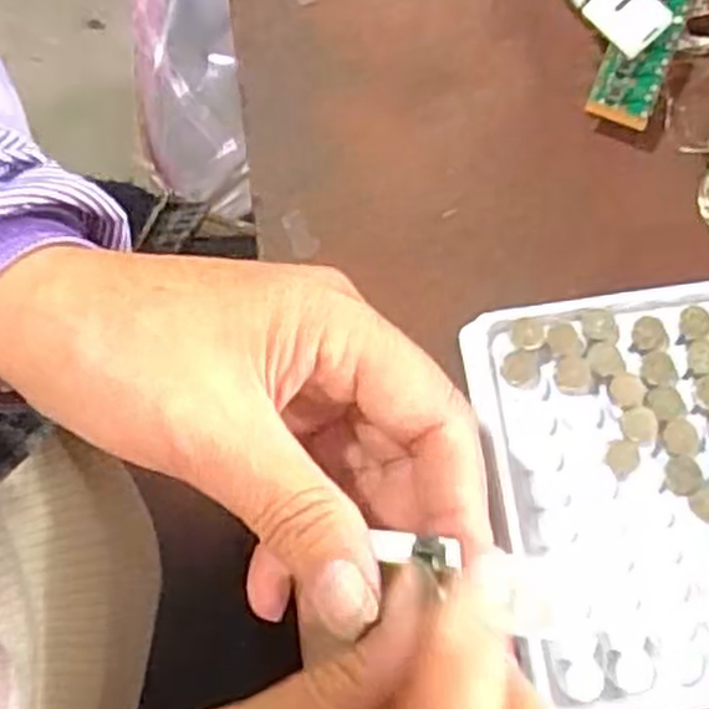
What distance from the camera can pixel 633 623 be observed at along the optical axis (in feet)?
0.927

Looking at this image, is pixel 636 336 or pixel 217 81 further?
pixel 217 81

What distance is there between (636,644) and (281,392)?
0.146 m

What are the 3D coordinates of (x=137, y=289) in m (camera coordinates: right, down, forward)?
(-0.055, -0.017, 0.219)

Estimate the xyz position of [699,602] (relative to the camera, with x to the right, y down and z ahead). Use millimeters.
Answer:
(110, 79, 284)

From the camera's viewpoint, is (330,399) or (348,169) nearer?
(330,399)

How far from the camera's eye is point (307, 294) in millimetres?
222

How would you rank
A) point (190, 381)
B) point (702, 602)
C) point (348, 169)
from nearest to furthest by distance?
point (190, 381) → point (702, 602) → point (348, 169)

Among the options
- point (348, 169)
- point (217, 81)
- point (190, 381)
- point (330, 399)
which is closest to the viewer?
point (190, 381)

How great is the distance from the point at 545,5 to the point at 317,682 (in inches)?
10.18

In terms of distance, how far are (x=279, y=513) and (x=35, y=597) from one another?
176 millimetres

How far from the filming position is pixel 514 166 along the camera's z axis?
32.2 cm

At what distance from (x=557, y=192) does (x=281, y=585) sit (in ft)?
0.571

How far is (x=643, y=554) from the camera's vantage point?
28.6 centimetres

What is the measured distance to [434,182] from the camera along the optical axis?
32.0cm

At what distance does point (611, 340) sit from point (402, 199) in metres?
0.089

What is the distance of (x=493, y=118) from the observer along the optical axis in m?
0.325

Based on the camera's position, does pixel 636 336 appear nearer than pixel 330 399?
No

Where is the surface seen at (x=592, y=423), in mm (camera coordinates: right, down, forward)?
(78, 22, 290)

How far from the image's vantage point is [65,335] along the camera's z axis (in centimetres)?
21.6

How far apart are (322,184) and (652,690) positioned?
20.0 cm

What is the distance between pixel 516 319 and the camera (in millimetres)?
288

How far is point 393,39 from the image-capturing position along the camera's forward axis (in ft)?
1.065
